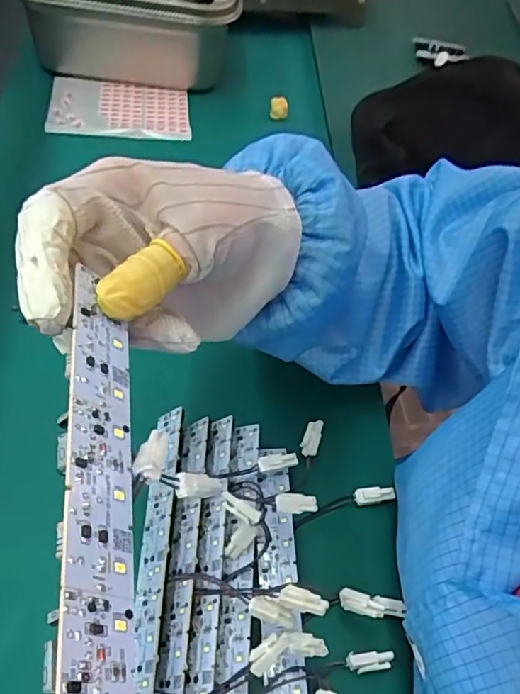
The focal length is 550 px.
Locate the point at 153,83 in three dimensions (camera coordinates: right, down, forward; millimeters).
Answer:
(-128, -290, 712)

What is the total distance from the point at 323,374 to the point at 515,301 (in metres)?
0.12

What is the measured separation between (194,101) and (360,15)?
0.28m

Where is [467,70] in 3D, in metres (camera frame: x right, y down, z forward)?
(0.194, -0.248, 0.606)

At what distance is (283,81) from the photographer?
849mm

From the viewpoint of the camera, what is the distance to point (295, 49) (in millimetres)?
840

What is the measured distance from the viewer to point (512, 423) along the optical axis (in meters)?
0.23

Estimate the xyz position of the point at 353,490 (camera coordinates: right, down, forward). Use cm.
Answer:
(6.4, 10.4, 37.6)

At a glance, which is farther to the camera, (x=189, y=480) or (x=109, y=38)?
(x=109, y=38)

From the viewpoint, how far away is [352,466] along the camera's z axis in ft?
1.26

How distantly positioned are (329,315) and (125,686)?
0.712 ft

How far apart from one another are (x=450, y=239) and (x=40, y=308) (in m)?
0.29

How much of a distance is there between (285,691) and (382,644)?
0.07 metres

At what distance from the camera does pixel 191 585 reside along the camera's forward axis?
304 mm

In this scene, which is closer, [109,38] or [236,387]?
[236,387]

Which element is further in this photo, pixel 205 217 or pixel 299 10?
pixel 299 10

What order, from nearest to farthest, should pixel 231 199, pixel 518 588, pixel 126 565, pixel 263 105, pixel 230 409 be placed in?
pixel 126 565
pixel 518 588
pixel 231 199
pixel 230 409
pixel 263 105

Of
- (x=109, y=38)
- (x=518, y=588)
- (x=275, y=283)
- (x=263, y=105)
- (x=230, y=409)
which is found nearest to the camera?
(x=518, y=588)

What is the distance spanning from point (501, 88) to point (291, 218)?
0.44 metres

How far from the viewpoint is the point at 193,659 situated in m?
0.28

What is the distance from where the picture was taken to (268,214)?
0.26 m

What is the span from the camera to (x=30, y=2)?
25.27 inches

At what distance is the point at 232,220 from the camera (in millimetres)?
244
